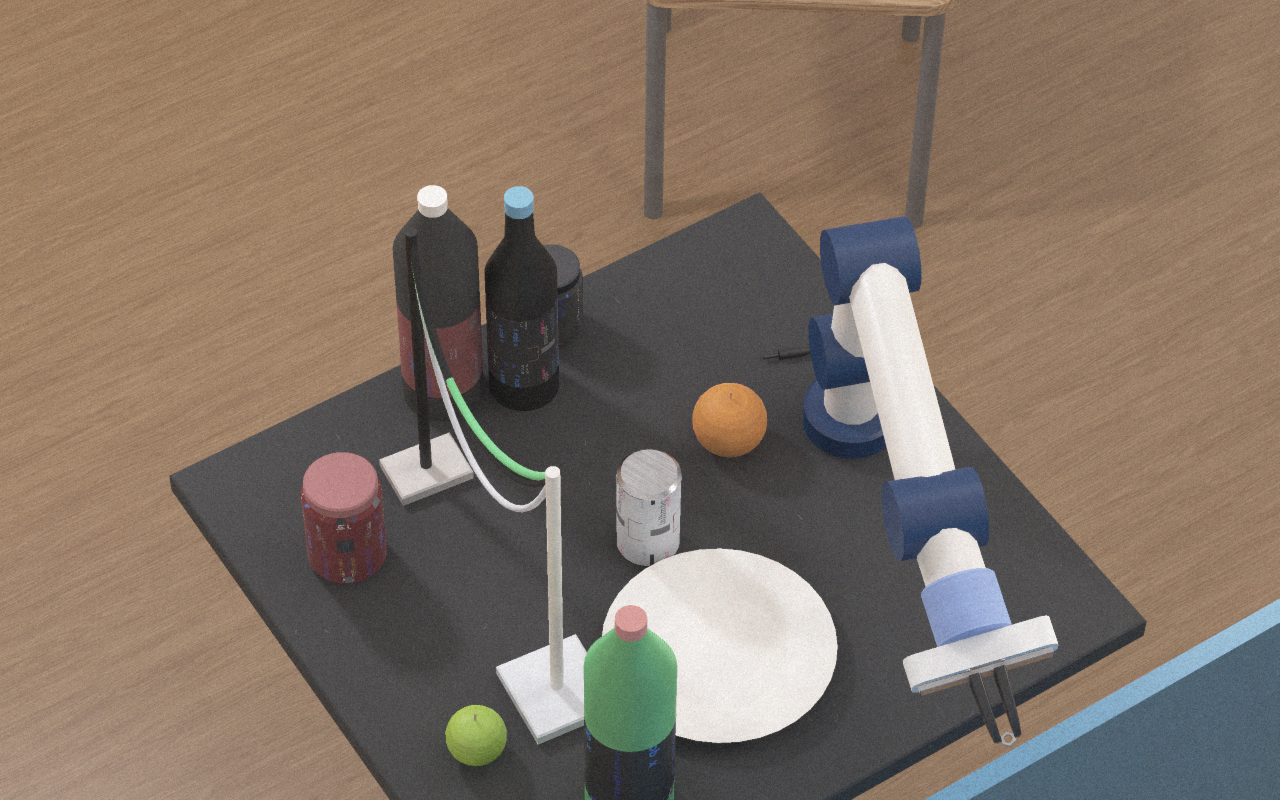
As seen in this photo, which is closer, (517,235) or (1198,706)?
(1198,706)

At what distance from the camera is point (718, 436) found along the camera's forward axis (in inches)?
142.31

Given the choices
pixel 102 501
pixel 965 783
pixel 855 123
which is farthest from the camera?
pixel 855 123

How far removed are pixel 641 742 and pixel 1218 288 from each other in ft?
6.37

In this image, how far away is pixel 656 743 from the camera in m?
3.25

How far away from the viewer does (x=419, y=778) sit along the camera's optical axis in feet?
11.17

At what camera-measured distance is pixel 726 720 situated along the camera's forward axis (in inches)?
135.42

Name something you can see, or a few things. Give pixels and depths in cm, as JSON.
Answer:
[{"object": "bottle", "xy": [630, 712], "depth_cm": 319.2}, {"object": "plate", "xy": [736, 640], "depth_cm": 350.9}]

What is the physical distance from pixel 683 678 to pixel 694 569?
0.428 ft

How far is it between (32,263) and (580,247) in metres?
0.79

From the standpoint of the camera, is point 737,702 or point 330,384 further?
point 330,384

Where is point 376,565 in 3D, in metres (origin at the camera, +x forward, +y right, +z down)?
(3.549, -0.273, 0.171)

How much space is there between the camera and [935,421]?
3332 mm

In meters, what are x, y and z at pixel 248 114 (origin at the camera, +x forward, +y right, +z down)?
(5.123, -0.585, -0.427)

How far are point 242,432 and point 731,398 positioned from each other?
1298 mm

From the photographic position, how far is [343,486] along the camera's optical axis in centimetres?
347.5

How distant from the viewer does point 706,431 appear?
11.877 feet

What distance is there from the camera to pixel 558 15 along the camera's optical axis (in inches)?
207.08
